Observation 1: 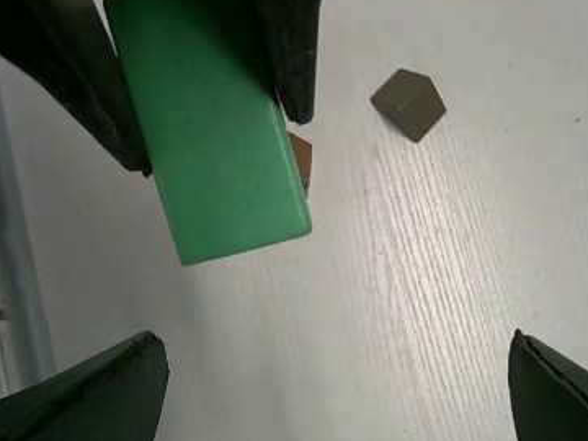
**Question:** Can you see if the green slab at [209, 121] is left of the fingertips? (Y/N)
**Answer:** Y.

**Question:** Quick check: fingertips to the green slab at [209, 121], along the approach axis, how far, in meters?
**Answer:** Approximately 0.027 metres.

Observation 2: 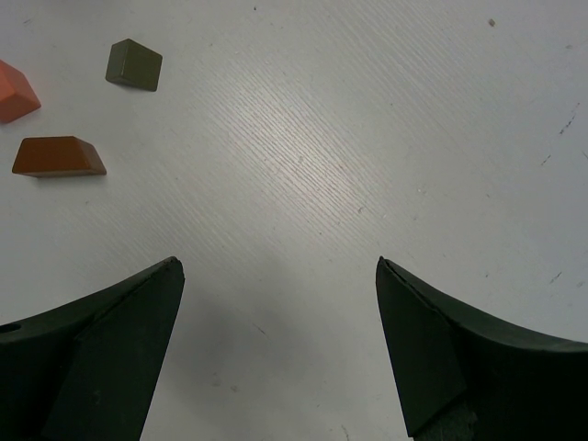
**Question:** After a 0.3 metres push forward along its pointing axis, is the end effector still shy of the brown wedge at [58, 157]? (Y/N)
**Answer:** N.

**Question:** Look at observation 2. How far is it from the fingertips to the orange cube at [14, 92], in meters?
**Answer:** Approximately 0.240 metres.

